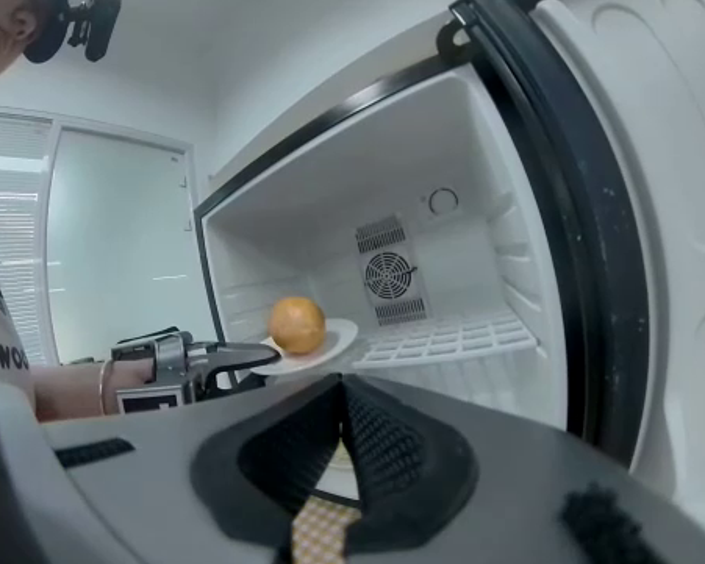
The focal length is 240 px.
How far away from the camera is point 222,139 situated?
1.473m

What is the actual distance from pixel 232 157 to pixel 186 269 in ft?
2.770

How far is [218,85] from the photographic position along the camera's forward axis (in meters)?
1.484

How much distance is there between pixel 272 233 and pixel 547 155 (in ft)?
1.257

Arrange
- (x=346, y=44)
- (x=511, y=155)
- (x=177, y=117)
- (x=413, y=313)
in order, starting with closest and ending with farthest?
(x=511, y=155)
(x=413, y=313)
(x=346, y=44)
(x=177, y=117)

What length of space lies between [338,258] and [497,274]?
10.82 inches

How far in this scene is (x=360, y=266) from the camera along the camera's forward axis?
0.426 m

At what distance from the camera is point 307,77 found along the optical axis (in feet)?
3.442

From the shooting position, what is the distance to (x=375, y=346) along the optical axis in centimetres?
30.8

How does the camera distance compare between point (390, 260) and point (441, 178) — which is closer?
point (441, 178)

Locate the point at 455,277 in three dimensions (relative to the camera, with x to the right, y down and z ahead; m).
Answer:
(0.161, -0.005, 0.354)

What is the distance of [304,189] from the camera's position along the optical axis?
28.2 cm

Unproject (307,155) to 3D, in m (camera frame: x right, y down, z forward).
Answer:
(-0.046, -0.128, 0.215)

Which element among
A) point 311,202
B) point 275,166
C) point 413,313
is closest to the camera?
point 275,166

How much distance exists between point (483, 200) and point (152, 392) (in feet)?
1.363

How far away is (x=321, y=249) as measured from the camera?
1.520ft

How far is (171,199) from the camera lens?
1.259 metres

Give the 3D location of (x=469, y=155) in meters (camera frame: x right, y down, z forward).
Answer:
(0.146, -0.152, 0.248)

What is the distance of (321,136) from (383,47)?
1222 millimetres

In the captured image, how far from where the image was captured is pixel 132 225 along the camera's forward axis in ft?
3.369

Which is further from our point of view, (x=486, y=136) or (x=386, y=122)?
(x=386, y=122)

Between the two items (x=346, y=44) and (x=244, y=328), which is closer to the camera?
(x=244, y=328)

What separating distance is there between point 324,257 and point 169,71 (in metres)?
2.315
